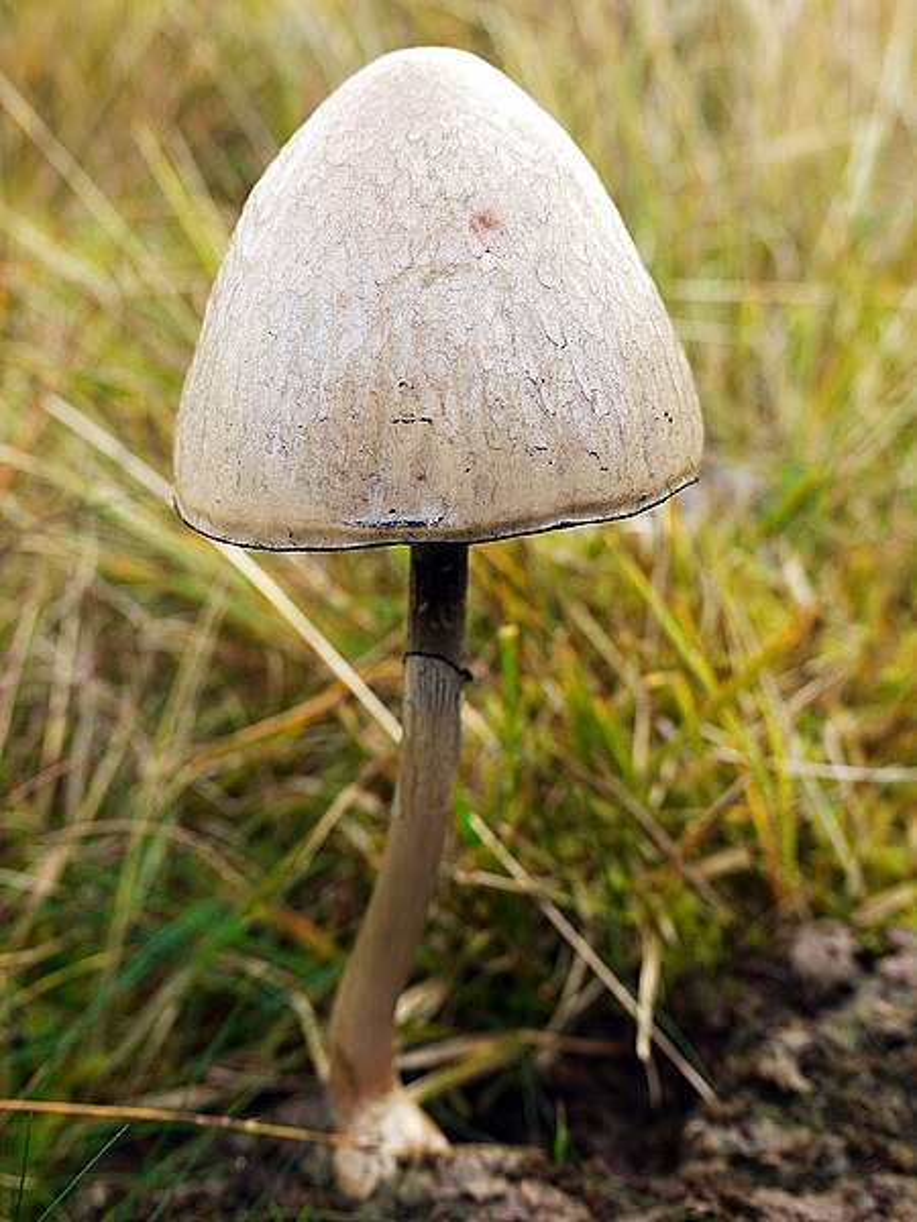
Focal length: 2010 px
Q1. What is the real-world size of the mushroom at <428, 422> at its longest?
A1. around 0.085 m

Q2. I'm curious how wide the mushroom at <428, 422> is.
A2. around 0.038 m

Q3. For my lab report, what is the width of the mushroom stem at <402, 880>?
A3. around 0.005 m

